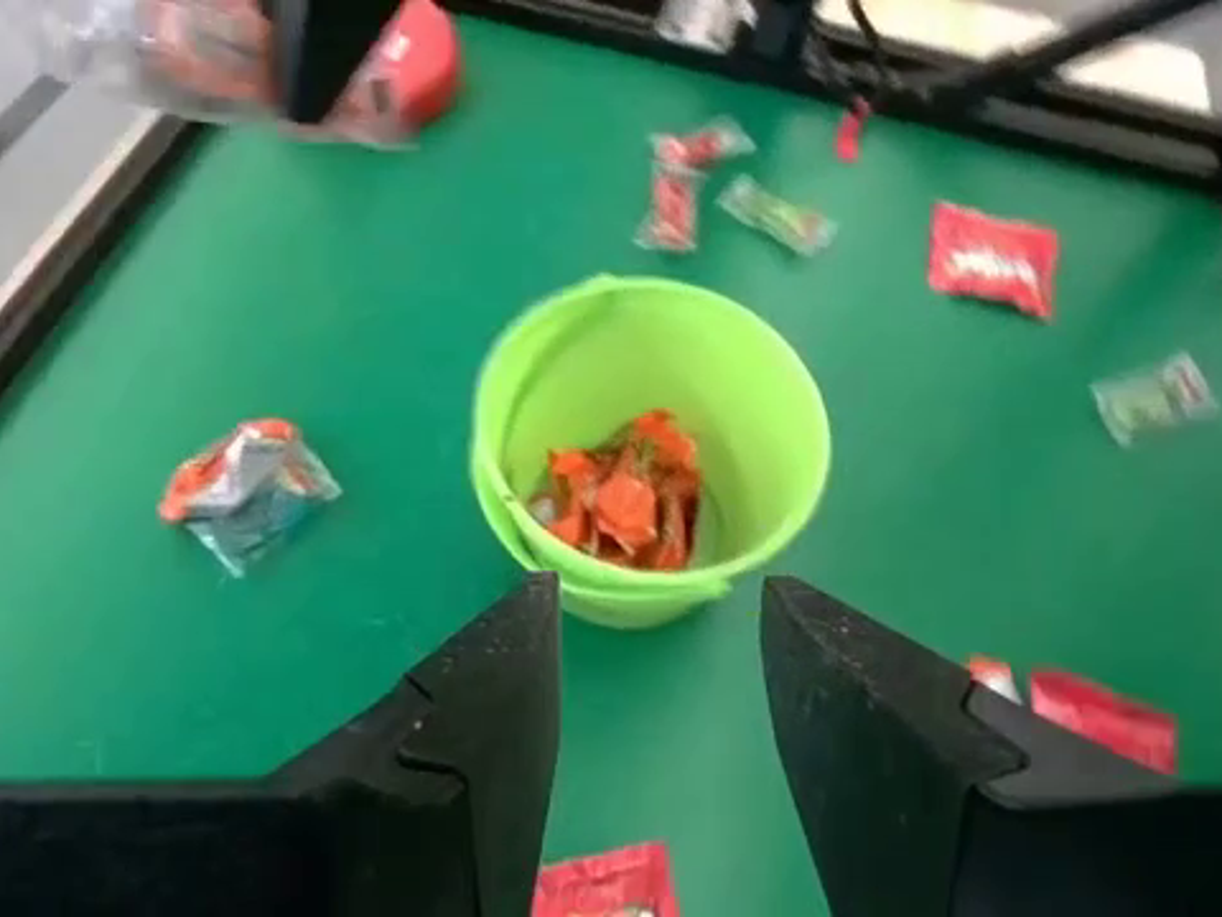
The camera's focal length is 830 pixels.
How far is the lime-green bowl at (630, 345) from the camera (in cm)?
36.4
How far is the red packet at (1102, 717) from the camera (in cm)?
39.6
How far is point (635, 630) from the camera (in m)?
0.416
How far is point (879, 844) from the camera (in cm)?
7.3
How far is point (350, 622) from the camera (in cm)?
40.8
